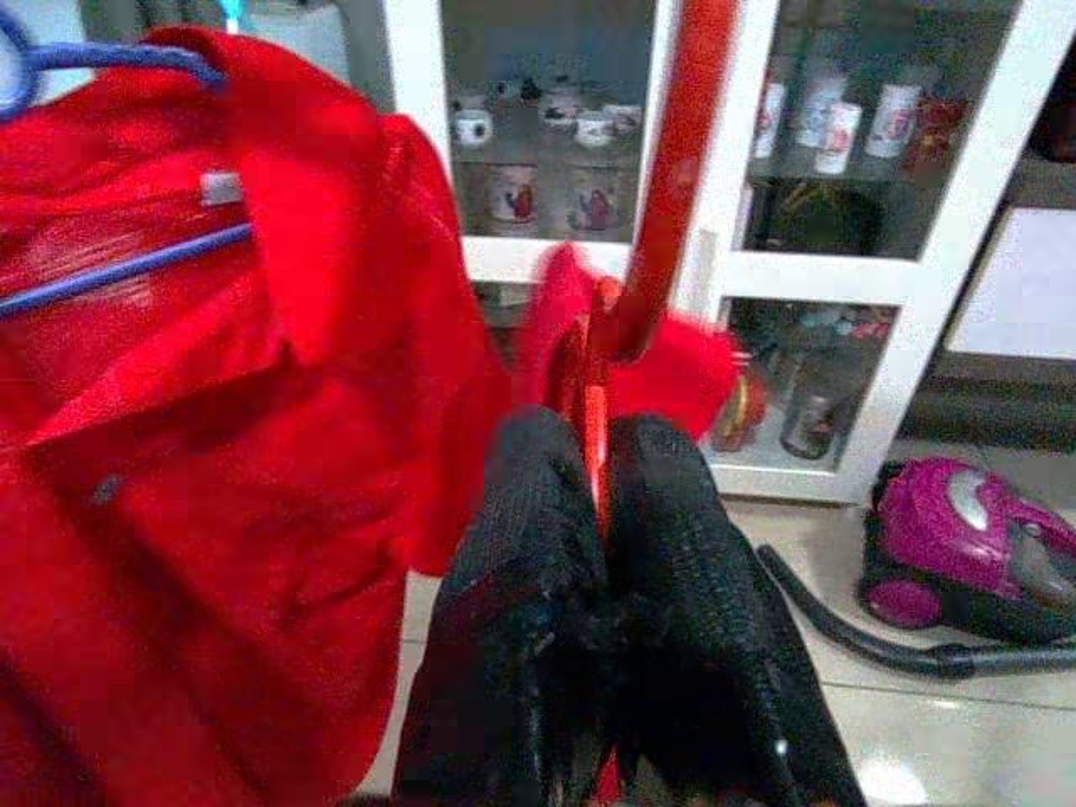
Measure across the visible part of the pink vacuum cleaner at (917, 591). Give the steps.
Physical span ≈ 27.5 cm
Edge pixels: (917, 461), (917, 673)
Span in pixels = 673 - 461 = 212 px
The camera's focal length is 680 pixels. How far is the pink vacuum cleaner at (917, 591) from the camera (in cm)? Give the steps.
Depth = focal length × physical span / span in pixels = 680 × 27.5 / 212 = 88.2 cm
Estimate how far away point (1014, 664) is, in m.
0.861
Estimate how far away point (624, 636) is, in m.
0.061
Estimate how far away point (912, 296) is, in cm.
82.8
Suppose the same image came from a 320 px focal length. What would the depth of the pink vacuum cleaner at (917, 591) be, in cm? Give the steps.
Depth = focal length × physical span / span in pixels = 320 × 27.5 / 212 = 41.5 cm
